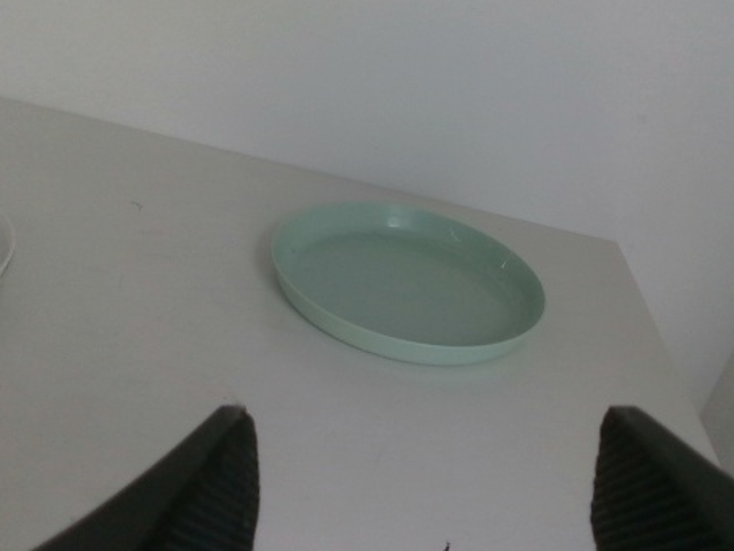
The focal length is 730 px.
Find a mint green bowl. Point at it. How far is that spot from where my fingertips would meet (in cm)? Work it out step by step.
Where the fingertips would meet: at (428, 460), depth ≈ 11.9 cm
Mint green bowl: at (396, 276), depth ≈ 51.4 cm
Ahead = object depth - fingertip depth = 51.4 - 11.9 = 39.5 cm
Right of the fingertips ≈ 0.2 cm
Down from the fingertips ≈ -2.3 cm
Total distance = sqrt(ahead^2 + right^2 + down^2) = sqrt(39.5^2 + 0.2^2 + (-2.3)^2) = 39.6 cm
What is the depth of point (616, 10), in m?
0.575
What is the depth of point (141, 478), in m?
0.090
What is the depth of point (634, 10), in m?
0.574
